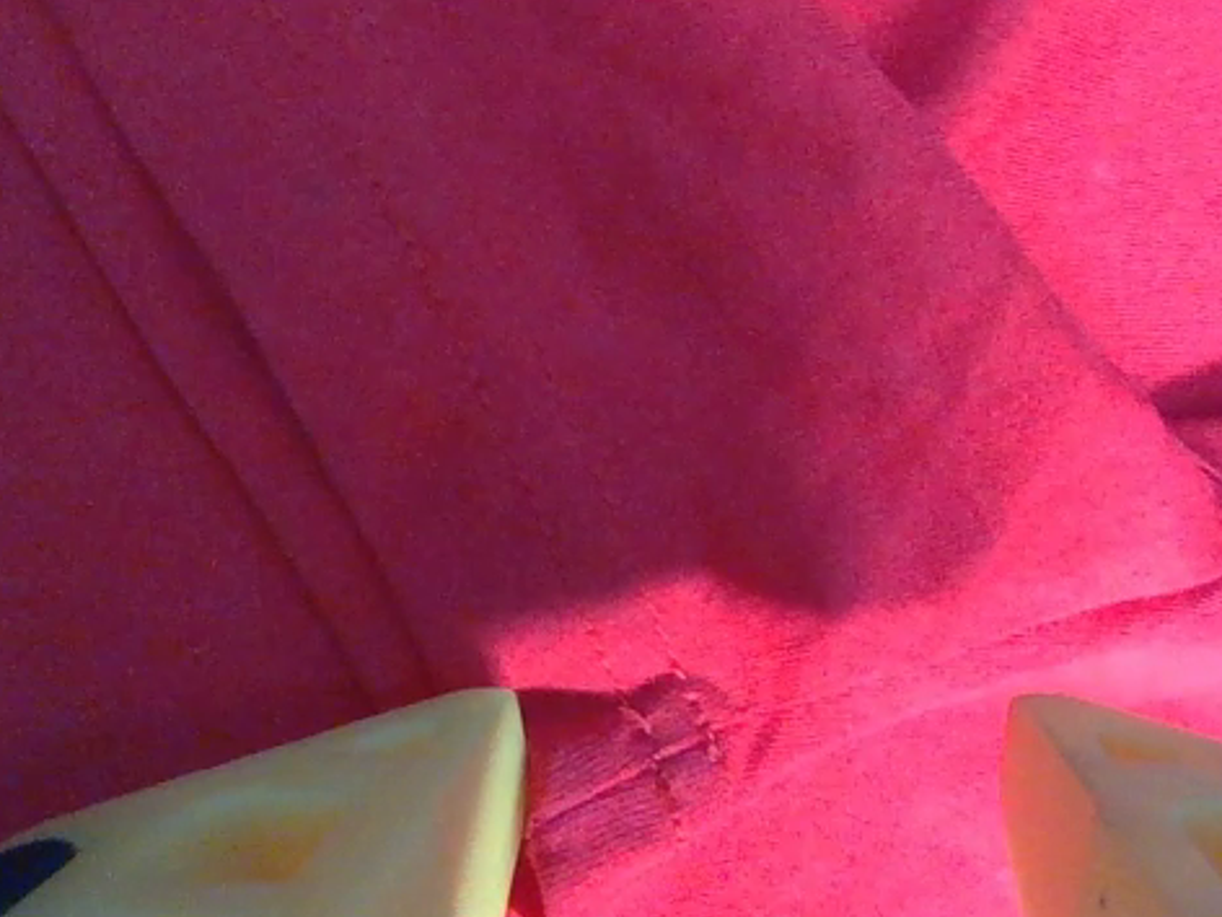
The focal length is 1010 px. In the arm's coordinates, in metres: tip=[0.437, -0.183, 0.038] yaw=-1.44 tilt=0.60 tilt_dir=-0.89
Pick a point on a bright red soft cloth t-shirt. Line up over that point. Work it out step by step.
Bright red soft cloth t-shirt: at (775, 265)
Spot straight below the gripper: (713, 699)
Error right in the image ≈ 0.008 m
Error up in the image ≈ 0.043 m
Image right, in the arm's axes = (cos(yaw), sin(yaw)) = (cos(-1.44), sin(-1.44)) = (0.130, -0.991)
Image up, in the arm's axes = (-sin(yaw), cos(yaw)) = (0.991, 0.130)
Move = error right * image right + error up * image up = 0.008 * (0.130, -0.991) + 0.043 * (0.991, 0.130) = (0.044, -0.002) m
Goal = tip + move = (0.437, -0.183) + (0.044, -0.002) = (0.481, -0.185) m
Length of the move = sqrt(0.044^2 + (-0.002)^2) = 0.044 m
Lined up before moving (within 0.02 m)? 0.044 >= 0.02, so no
